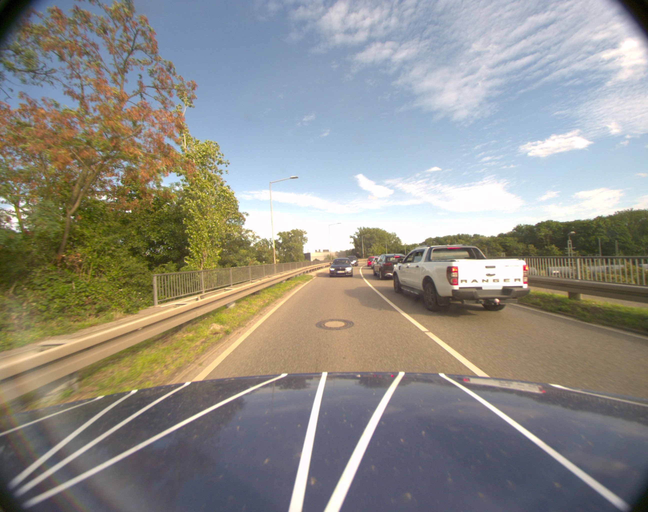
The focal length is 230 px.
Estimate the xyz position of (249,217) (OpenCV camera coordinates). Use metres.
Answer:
(-6.94, -3.78, 20.80)

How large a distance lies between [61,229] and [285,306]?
629 cm

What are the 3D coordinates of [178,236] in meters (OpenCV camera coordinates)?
(-8.57, -1.26, 13.31)

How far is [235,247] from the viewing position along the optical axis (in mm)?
19187

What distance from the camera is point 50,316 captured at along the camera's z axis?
6153 mm

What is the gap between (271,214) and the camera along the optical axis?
67.4 ft

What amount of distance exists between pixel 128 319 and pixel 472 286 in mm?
8666

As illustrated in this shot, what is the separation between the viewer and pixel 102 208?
25.0ft

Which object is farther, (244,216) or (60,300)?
(244,216)

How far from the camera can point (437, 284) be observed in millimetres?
5612

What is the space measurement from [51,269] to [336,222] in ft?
144

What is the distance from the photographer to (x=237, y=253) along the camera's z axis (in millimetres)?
21908

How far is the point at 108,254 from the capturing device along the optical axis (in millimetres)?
7230

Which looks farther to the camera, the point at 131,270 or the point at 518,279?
the point at 131,270

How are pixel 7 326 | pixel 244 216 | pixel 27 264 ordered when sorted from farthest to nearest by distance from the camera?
pixel 244 216, pixel 27 264, pixel 7 326

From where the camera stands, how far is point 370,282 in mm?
13915

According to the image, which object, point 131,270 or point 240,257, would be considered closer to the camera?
point 131,270

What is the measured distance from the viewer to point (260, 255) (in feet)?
66.9

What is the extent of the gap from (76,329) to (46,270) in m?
1.79

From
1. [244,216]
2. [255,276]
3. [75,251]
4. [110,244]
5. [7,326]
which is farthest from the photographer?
[244,216]

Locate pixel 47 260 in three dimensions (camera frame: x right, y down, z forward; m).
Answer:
(-7.36, 0.06, 6.04)

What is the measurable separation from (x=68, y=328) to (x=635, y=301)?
41.7ft

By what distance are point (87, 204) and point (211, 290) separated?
5.66 metres
